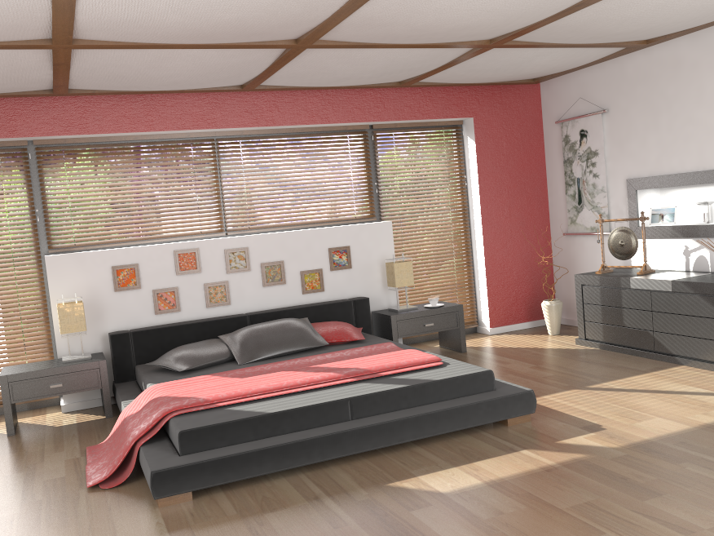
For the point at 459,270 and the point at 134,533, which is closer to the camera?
the point at 134,533

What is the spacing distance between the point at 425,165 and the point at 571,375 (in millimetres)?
2681

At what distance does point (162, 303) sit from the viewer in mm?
5752

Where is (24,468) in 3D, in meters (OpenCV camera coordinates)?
(-1.95, 1.17, 4.20)

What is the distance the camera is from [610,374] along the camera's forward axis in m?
5.13

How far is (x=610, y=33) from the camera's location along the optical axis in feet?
15.9

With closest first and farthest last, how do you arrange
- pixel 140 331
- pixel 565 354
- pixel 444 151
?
pixel 140 331, pixel 565 354, pixel 444 151

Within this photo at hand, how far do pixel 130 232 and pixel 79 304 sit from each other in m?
0.88

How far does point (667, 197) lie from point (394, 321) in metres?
2.56

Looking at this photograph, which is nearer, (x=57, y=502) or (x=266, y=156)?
(x=57, y=502)

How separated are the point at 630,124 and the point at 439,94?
171 cm

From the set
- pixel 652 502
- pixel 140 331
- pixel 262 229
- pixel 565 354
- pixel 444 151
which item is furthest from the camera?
pixel 444 151

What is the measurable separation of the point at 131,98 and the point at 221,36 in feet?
6.55

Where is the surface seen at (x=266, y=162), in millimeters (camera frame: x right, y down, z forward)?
(-788, -920, 6323)

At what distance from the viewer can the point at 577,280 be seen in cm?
616

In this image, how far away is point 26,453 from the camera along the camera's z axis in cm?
451

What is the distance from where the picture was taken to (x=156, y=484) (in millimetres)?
3372

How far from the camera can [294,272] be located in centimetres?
617

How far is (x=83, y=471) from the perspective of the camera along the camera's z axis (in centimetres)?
406

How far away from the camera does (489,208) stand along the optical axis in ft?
23.0

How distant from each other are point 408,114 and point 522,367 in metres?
2.55

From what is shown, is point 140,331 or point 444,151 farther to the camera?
point 444,151

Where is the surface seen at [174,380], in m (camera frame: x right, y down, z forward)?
(-1.18, 0.73, 4.67)
